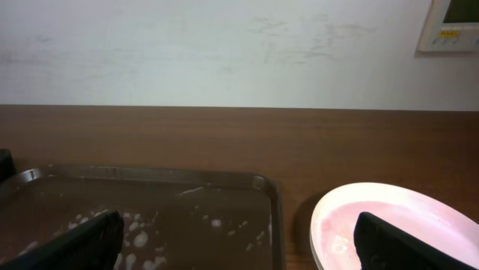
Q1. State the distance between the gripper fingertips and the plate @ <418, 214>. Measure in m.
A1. It's 0.314 metres.

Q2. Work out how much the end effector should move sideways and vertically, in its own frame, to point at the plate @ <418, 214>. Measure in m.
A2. Go 0.226 metres right and 0.145 metres down.

